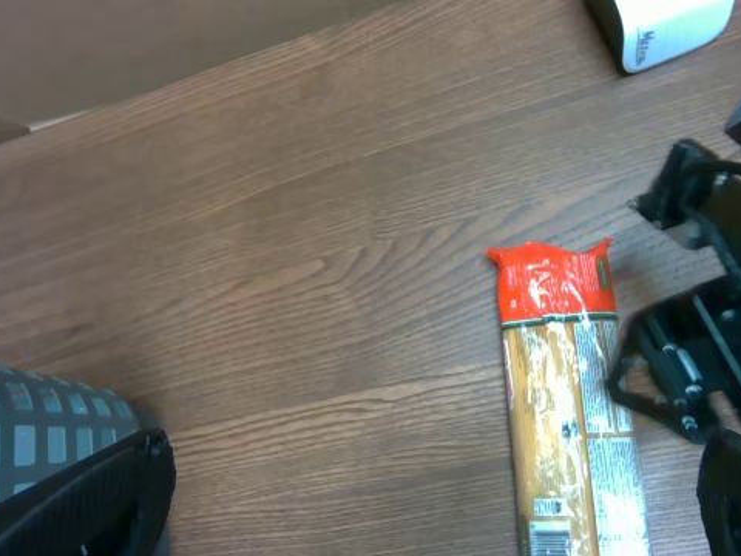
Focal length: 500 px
Prompt: How far forward, along the gripper's axis, is the white barcode scanner located at (653, 30) from the tips of the jaws? (in centimeters)
Response: Close to 36.6 cm.

Prompt: Am I supposed to move up or down in my camera frame to point at the white barcode scanner located at (653, 30)?
Response: Up, in the camera frame.

Prompt: Quick one: lateral offset from the jaws to the white barcode scanner located at (653, 30)? (in centimeters)
Response: 17.6 cm right or so.

